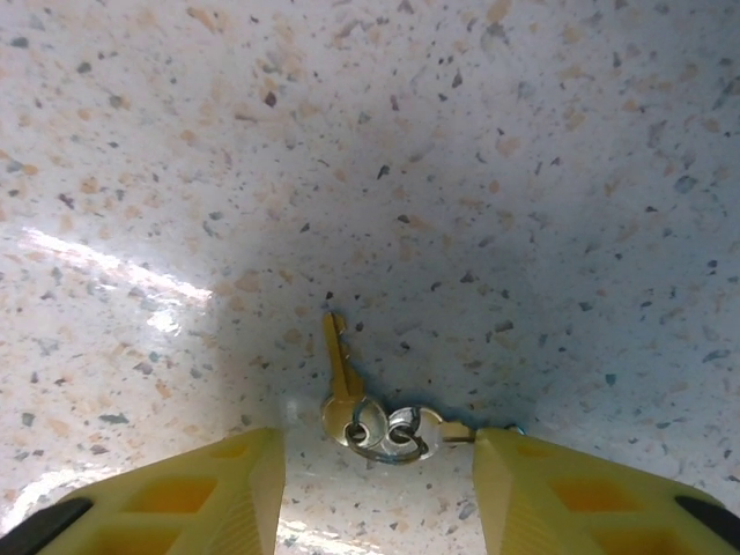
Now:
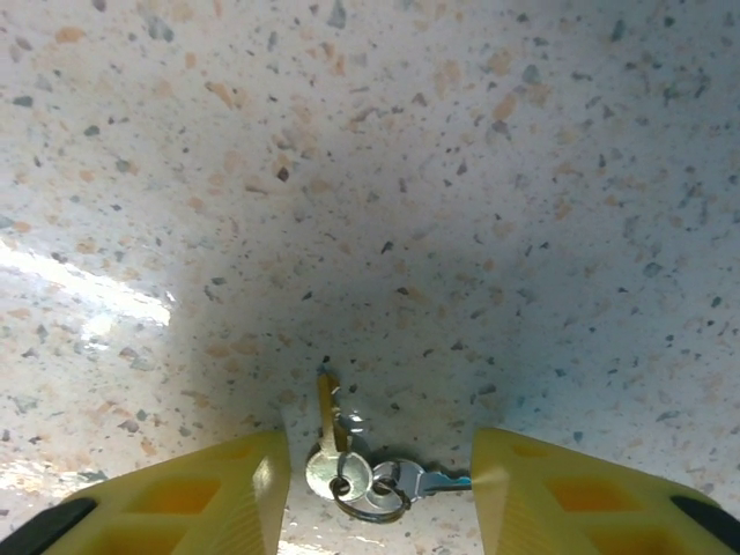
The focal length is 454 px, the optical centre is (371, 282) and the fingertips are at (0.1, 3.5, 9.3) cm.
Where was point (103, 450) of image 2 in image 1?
[121, 393]
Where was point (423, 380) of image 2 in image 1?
[433, 317]
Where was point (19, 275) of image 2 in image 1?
[31, 218]
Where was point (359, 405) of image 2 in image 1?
[367, 344]
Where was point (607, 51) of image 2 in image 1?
out of view
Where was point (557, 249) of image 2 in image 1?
[571, 165]
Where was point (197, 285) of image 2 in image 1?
[195, 220]
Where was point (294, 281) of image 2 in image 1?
[290, 213]
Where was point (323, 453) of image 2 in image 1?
[334, 399]
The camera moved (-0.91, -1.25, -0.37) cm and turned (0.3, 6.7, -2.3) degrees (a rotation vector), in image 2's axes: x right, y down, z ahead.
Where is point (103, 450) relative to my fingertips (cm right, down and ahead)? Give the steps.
Same point in image 1: (121, 393)
Lens distortion: small
Without the rotation = (121, 393) rotated by (-0.3, -6.7, 2.3) degrees = (41, 392)
Disparity in x = 41 - 103 = -62 px
Pixels from centre = 41 - 371 = -330 px
Depth = (focal length · move right - pixels from centre · move ahead) / disparity = (454 · (-0.91) - (-330) · (-0.37)) / (-62) = (-413.14 - 122.1) / (-62) = -535.24 / (-62) = 8.6 cm
Right of the camera = (x - centre x) · depth / focal length = (103 - 371) · 8.6 / 454 = -5.1 cm
Down from the camera = (y - centre y) · depth / focal length = (450 - 282) · 8.6 / 454 = 3.2 cm
Offset = (right, down, depth) - fingertips = (-5.1, 3.2, 8.6) - (0.1, 3.5, 9.3) = (-5.2, -0.3, -0.7) cm
Between the fingers? no
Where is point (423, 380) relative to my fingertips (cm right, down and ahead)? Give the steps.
Same point in image 1: (433, 317)
Lens distortion: small
Without the rotation = (433, 317) rotated by (-0.3, -6.7, 2.3) degrees = (378, 320)
Disparity in y = 320 - 380 = -60 px
Pixels from centre = 320 - 282 = 38 px
Depth = (focal length · move down - pixels from centre · move ahead) / disparity = (454 · (-1.25) - 38 · (-0.37)) / (-60) = (-567.5 - (-14.06)) / (-60) = -553.44 / (-60) = 9.2 cm
Right of the camera = (x - centre x) · depth / focal length = (423 - 371) · 9.2 / 454 = 1.1 cm
Down from the camera = (y - centre y) · depth / focal length = (380 - 282) · 9.2 / 454 = 2.0 cm
Offset = (right, down, depth) - fingertips = (1.1, 2.0, 9.2) - (0.1, 3.5, 9.3) = (1.0, -1.5, -0.1) cm
Between the fingers? maybe
